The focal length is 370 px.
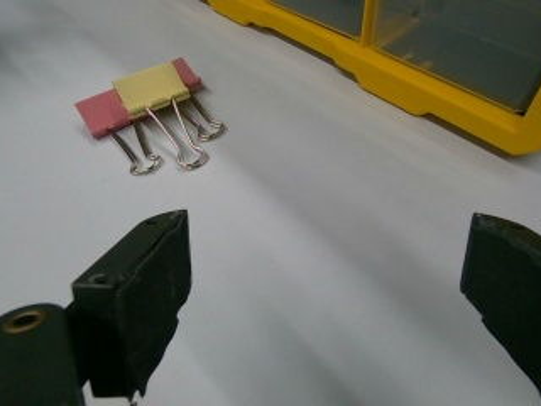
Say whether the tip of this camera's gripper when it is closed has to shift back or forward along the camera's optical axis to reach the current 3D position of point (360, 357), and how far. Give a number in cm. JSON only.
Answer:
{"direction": "forward", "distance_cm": 4.4}

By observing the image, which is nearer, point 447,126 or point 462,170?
point 462,170

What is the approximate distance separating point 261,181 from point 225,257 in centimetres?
5.4

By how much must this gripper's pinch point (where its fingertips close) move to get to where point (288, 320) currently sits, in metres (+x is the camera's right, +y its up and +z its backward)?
(-0.007, -0.048, -0.058)

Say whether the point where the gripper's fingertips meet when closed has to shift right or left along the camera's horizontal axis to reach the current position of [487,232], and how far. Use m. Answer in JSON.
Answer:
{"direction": "right", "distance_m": 0.037}

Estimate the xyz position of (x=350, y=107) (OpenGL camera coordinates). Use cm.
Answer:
(5.7, 6.8, -25.8)

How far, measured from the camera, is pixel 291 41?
31.9 cm

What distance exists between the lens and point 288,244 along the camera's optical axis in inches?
7.65

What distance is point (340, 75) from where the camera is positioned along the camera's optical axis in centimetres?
28.2

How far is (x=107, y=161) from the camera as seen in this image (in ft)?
0.82

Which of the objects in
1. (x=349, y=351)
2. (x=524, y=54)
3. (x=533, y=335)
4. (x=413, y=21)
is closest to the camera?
(x=533, y=335)

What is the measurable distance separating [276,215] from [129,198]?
0.09 meters

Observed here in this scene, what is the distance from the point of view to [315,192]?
0.702 ft

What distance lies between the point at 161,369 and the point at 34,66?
1.000 feet

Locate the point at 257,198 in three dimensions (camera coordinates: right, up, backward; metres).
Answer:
(-0.007, 0.002, -0.216)

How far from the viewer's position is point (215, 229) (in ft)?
0.68

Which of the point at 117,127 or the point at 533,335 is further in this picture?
the point at 117,127

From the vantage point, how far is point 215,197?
0.22 m

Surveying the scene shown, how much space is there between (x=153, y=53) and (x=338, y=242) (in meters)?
0.25

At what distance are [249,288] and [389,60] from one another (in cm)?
18.2

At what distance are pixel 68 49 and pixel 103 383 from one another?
1.199ft

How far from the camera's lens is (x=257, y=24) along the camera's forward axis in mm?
332

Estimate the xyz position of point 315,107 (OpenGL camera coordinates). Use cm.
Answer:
(3.2, 6.8, -26.2)

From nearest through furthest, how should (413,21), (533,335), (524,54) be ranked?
1. (533,335)
2. (524,54)
3. (413,21)

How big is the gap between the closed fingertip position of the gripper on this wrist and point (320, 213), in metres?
0.09

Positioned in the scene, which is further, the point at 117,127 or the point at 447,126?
the point at 117,127

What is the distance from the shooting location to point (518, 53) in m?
0.19
